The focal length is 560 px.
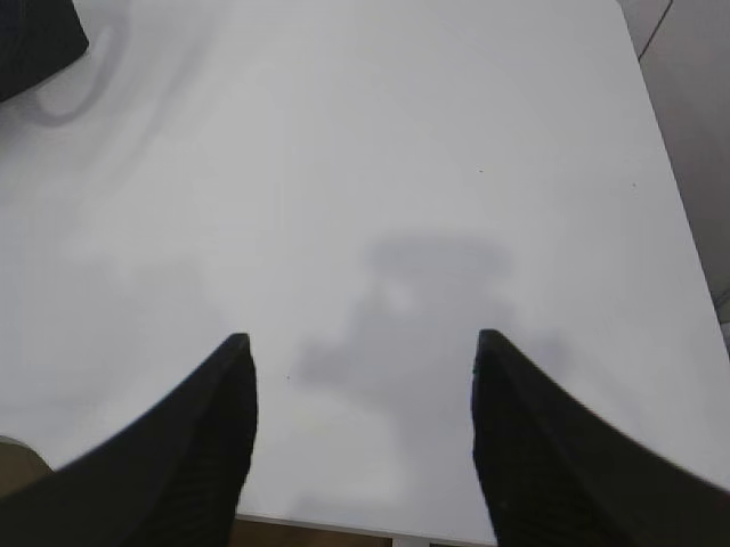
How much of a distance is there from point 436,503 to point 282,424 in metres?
0.101

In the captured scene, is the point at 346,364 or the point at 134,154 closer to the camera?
the point at 346,364

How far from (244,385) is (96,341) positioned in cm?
29.6

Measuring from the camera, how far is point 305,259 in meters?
0.408

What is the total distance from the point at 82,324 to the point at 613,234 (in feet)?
1.285

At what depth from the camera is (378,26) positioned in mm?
566

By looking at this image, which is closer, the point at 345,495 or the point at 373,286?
the point at 345,495

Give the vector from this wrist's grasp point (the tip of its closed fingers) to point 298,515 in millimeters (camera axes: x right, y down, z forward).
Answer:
(-38, 122, 195)

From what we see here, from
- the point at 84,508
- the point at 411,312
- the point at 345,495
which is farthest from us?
the point at 411,312

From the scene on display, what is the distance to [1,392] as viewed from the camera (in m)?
0.338

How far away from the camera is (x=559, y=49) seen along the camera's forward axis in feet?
1.872

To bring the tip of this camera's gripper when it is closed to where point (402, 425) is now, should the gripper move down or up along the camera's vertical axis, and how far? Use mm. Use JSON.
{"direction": "down", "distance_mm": 82}

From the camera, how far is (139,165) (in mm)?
441

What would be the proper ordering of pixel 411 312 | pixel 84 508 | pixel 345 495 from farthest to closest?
pixel 411 312 > pixel 345 495 > pixel 84 508

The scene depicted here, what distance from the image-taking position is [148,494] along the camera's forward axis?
6.6 centimetres

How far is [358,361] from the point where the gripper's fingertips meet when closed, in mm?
251

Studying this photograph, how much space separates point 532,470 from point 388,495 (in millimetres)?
265

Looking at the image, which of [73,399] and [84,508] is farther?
[73,399]

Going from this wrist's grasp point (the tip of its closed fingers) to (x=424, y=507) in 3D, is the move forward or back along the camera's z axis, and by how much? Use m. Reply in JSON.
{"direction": "forward", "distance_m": 0.202}

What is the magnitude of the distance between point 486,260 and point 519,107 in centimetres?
17.7

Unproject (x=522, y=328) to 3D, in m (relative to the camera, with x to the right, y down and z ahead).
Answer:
(0.108, 0.053, 0.391)

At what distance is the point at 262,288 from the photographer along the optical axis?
39.1 centimetres

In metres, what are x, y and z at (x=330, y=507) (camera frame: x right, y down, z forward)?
(-0.021, 0.145, 0.319)

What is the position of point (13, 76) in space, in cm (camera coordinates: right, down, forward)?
(-28.1, -14.0, 44.7)

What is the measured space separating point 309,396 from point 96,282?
6.54 inches

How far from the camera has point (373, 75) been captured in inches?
20.69

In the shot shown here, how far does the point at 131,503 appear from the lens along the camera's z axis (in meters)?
0.063
